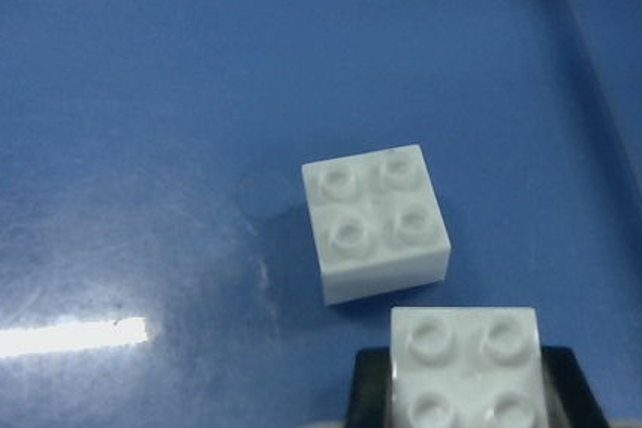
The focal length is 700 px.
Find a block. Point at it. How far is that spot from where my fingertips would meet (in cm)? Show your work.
Where the fingertips would meet: at (464, 392), depth ≈ 16.0 cm
Block: at (382, 241), depth ≈ 16.9 cm
Forward = object depth - fingertip depth = 16.9 - 16.0 = 0.9 cm
Right of the fingertips ≈ -1.9 cm
Down from the fingertips ≈ -3.4 cm
Straight-line distance = √(forward² + right² + down²) = √(0.9² + (-1.9)² + (-3.4)²) = 4.0 cm
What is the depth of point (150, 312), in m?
0.174
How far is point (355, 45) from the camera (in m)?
0.230
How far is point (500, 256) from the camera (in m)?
0.189
